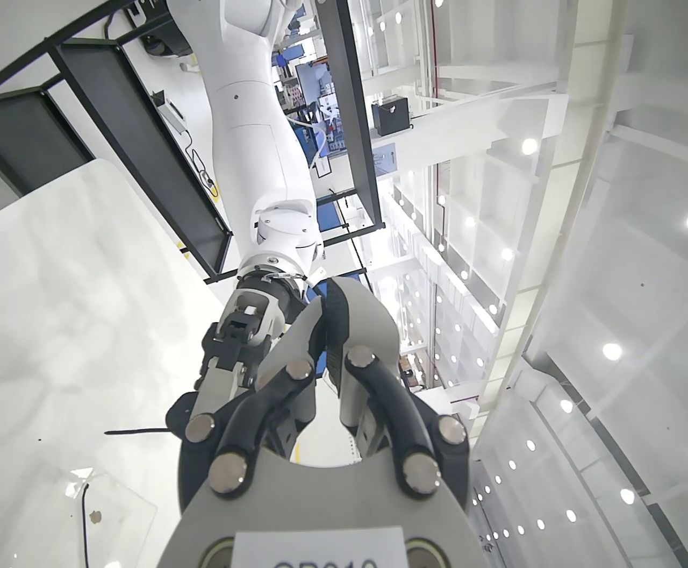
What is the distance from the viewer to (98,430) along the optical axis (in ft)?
0.885

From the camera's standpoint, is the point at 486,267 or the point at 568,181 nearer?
the point at 568,181

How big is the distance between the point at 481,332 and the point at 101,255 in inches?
187.21

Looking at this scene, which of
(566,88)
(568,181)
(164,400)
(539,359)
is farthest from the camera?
(539,359)

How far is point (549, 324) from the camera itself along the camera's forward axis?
3.188 m

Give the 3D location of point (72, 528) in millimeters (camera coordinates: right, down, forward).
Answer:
(-243, 224, 212)

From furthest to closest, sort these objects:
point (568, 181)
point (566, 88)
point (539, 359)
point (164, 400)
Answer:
point (539, 359) → point (568, 181) → point (566, 88) → point (164, 400)

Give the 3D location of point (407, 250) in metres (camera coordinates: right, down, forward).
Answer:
(1.479, -0.682, 5.482)

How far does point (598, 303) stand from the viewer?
2504mm

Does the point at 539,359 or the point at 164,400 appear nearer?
the point at 164,400

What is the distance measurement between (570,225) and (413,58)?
10.621ft

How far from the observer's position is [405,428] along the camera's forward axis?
0.209 ft

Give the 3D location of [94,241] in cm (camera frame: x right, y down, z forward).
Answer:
(-31.4, -5.6, 32.6)

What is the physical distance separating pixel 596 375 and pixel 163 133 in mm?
4143

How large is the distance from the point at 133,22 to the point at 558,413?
5617 millimetres

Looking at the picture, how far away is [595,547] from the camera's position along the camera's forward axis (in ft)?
9.215

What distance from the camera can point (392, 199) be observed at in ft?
18.431

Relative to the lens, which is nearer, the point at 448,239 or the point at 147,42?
the point at 147,42

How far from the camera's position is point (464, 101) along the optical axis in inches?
98.99

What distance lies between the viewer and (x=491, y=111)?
2.532m

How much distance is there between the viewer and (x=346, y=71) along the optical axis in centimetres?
57.3

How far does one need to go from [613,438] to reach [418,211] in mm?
4278

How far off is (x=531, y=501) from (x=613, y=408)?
2687 mm
